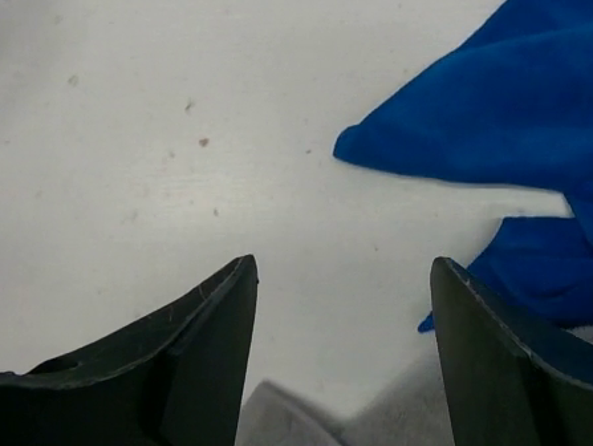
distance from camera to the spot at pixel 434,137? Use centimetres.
29.7 centimetres.
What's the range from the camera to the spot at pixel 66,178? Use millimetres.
375 millimetres.
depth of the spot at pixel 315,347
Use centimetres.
33.1 centimetres.
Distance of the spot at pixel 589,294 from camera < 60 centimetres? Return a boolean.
True
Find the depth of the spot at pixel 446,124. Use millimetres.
295 millimetres.
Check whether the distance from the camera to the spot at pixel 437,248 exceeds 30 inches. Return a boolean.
False
